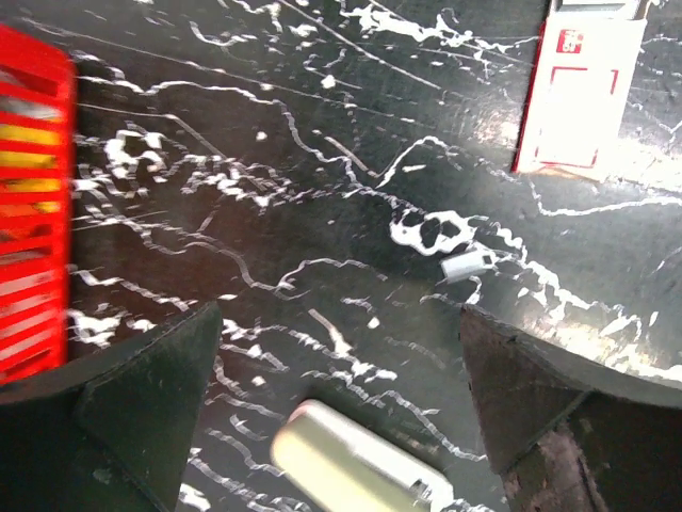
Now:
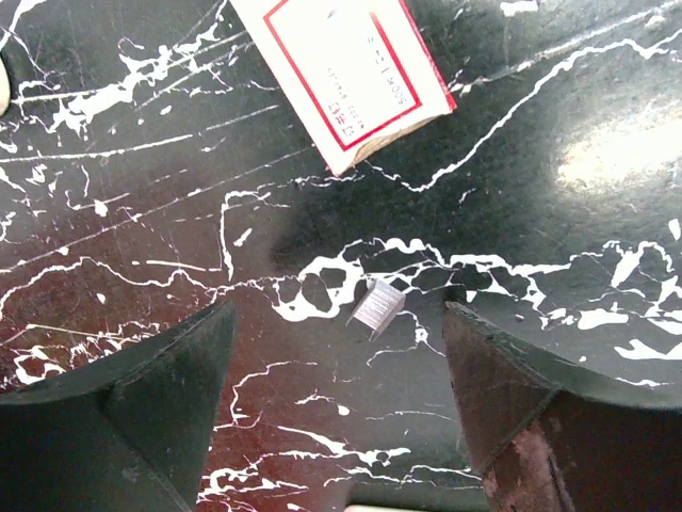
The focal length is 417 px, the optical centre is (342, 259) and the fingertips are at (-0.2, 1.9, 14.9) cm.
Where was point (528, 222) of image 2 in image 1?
[585, 268]
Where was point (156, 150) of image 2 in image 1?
[406, 79]
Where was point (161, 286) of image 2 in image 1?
[320, 159]
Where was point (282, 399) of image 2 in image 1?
[334, 291]
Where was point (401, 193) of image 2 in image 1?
[533, 206]
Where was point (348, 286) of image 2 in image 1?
[455, 241]
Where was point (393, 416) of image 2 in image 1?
[406, 345]
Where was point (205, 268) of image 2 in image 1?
[367, 168]
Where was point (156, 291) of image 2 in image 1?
[311, 160]
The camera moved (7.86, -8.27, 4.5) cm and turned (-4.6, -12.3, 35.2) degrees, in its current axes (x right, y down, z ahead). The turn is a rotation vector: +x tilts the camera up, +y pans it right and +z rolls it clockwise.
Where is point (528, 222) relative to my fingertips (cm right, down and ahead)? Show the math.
Same point in image 1: (585, 268)
Lens distortion: small
Without the rotation = (585, 268) rotated by (4.6, 12.3, -35.2) degrees = (664, 37)
Disparity in y = 37 - 222 = -185 px
Pixels from centre = 37 - 259 = -222 px
Depth = (focal length × move down - pixels from centre × move ahead) / disparity = (417 × (-8.27) - (-222) × 4.5) / (-185) = (-3448.59 - (-999)) / (-185) = -2449.59 / (-185) = 13.2 cm
Right of the camera = (x - centre x) × depth / focal length = (528 - 342) × 13.2 / 417 = 5.9 cm
Down from the camera = (y - centre y) × depth / focal length = (222 - 259) × 13.2 / 417 = -1.2 cm
From the fingertips = (right, down, depth) - fingertips = (5.9, -1.2, 13.2) - (-0.2, 1.9, 14.9) = (6.1, -3.1, -1.7) cm
Would closing now pinch that exact spot? no
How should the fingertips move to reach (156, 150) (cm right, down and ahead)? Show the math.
Same point in image 1: (406, 79)
Lens distortion: small
Without the rotation = (406, 79) rotated by (4.6, 12.3, -35.2) degrees = (363, 2)
Disparity in x = 363 - 156 = 207 px
Pixels from centre = 363 - 342 = 21 px
Depth = (focal length × move right - pixels from centre × move ahead) / disparity = (417 × 7.86 - 21 × 4.5) / 207 = (3277.62 - 94.5) / 207 = 3183.12 / 207 = 15.4 cm
Right of the camera ≈ -7.0 cm
Down from the camera ≈ -4.1 cm
From the fingertips = (right, down, depth) - fingertips = (-7.0, -4.1, 15.4) - (-0.2, 1.9, 14.9) = (-6.8, -6.0, 0.5) cm
Would closing now pinch that exact spot? no
